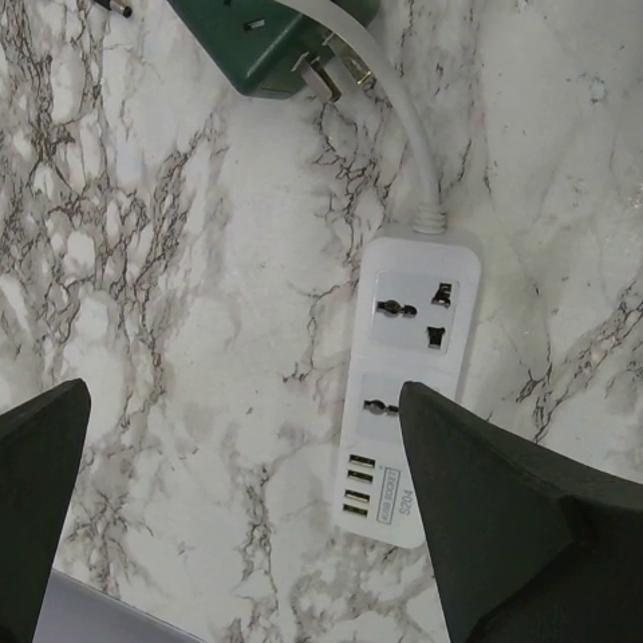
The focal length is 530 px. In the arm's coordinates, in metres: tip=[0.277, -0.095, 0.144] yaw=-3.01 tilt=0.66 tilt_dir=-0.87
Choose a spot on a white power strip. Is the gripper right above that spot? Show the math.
White power strip: at (418, 287)
Going straight down, the gripper lands at: (355, 288)
Gap right in the image: about 0.034 m
Gap up in the image: about 0.011 m
Image right, in the arm's axes = (cos(yaw), sin(yaw)) = (cos(-3.01), sin(-3.01)) = (-0.991, -0.131)
Image up, in the arm's axes = (-sin(yaw), cos(yaw)) = (0.131, -0.991)
Move = gap right * image right + gap up * image up = 0.034 * (-0.991, -0.131) + 0.011 * (0.131, -0.991) = (-0.032, -0.015) m
Target = tip + move = (0.277, -0.095) + (-0.032, -0.015) = (0.245, -0.110) m
Length of the move = sqrt((-0.032)^2 + (-0.015)^2) = 0.035 m
Lined up (within 0.02 m)? 0.035 >= 0.02, so no
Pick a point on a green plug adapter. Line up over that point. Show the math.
Green plug adapter: at (272, 52)
Going straight down, the gripper lands at: (355, 288)
Gap right in the image: about -0.020 m
Gap up in the image: about 0.099 m
Image right, in the arm's axes = (cos(yaw), sin(yaw)) = (cos(-3.01), sin(-3.01)) = (-0.991, -0.131)
Image up, in the arm's axes = (-sin(yaw), cos(yaw)) = (0.131, -0.991)
Move = gap right * image right + gap up * image up = -0.020 * (-0.991, -0.131) + 0.099 * (0.131, -0.991) = (0.033, -0.095) m
Target = tip + move = (0.277, -0.095) + (0.033, -0.095) = (0.310, -0.190) m
Length of the move = sqrt(0.033^2 + (-0.095)^2) = 0.101 m
Lined up already (within 0.02 m)? 0.101 >= 0.02, so no
